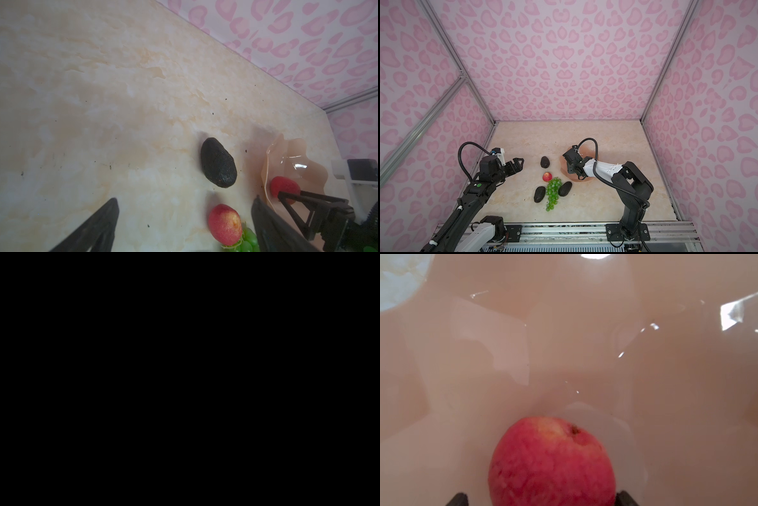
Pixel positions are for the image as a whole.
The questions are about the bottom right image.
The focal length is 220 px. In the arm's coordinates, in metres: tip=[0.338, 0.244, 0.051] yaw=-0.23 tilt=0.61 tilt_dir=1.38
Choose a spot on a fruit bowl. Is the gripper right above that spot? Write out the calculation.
Fruit bowl: pixel (567, 323)
Spot straight below the gripper: (537, 504)
Gap right in the picture: about 0.015 m
Gap up in the picture: about 0.080 m
Picture right, in the arm's axes = (cos(yaw), sin(yaw)) = (cos(-0.23), sin(-0.23)) = (0.974, -0.228)
Picture up, in the arm's axes = (-sin(yaw), cos(yaw)) = (0.228, 0.974)
Move = gap right * picture right + gap up * picture up = 0.015 * (0.974, -0.228) + 0.080 * (0.228, 0.974) = (0.033, 0.074) m
New position = tip + move = (0.338, 0.244) + (0.033, 0.074) = (0.371, 0.318) m
Length of the move = sqrt(0.033^2 + 0.074^2) = 0.081 m
Lined up (within 0.02 m)? 0.081 >= 0.02, so no
